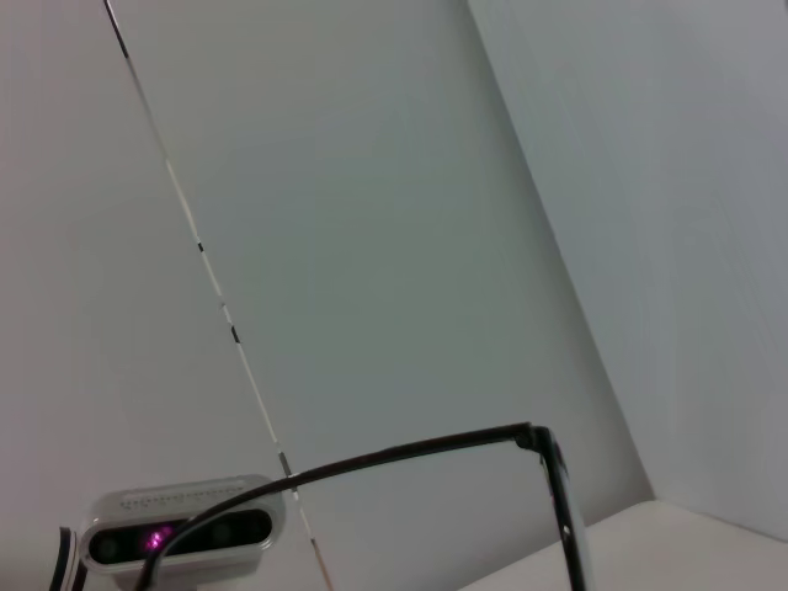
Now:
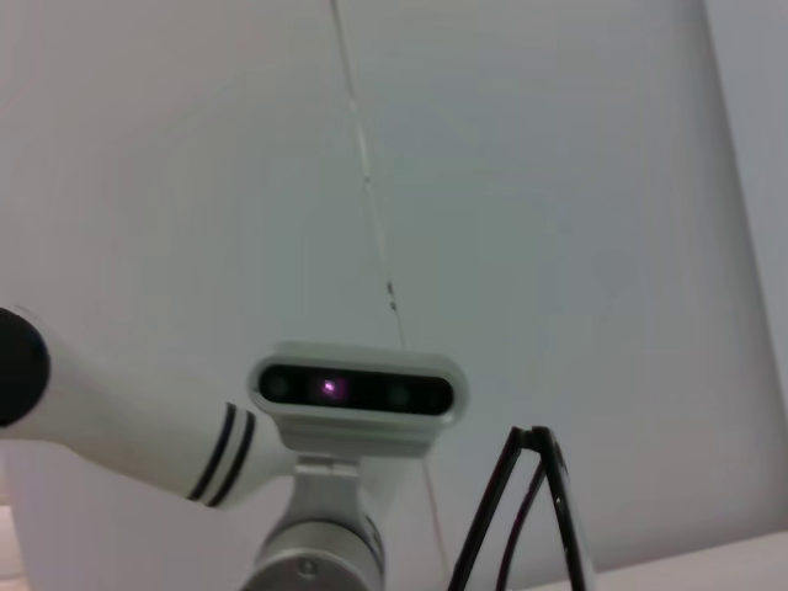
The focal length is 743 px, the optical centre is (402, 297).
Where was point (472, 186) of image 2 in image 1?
[309, 247]
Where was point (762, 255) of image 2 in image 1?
[579, 265]
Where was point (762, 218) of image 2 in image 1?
[573, 233]
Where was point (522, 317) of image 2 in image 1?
[379, 359]
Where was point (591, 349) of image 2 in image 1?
[447, 377]
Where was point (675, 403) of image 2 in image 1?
[530, 411]
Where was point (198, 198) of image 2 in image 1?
[35, 305]
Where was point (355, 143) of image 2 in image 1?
[188, 225]
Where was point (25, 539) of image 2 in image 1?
out of view
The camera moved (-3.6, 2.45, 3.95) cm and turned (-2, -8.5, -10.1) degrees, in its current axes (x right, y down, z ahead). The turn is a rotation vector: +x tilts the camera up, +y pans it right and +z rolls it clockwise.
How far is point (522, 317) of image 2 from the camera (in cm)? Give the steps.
Same point in image 1: (379, 359)
Lens distortion: small
Without the rotation = (379, 359) rotated by (2, 8.5, 10.1) degrees = (481, 338)
Disparity in x = 481 − 522 = -41 px
Pixels from centre = 481 − 402 = 79 px
Depth = (focal length × move right − pixels from centre × move ahead) ÷ disparity = (743 × (-3.6) − 79 × 3.95) ÷ (-41) = (-2674.8 − 312.05) ÷ (-41) = -2986.85 ÷ (-41) = 72.8 cm
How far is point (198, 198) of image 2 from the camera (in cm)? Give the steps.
Same point in image 1: (35, 305)
Lens distortion: small
Without the rotation = (35, 305) rotated by (2, 8.5, 10.1) degrees = (169, 228)
Disparity in y = 228 − 198 = 30 px
Pixels from centre = 228 − 297 = -69 px
Depth = (focal length × move down − pixels from centre × move ahead) ÷ disparity = (743 × 2.45 − (-69) × 3.95) ÷ 30 = (1820.35 − (-272.55)) ÷ 30 = 2092.9 ÷ 30 = 69.8 cm
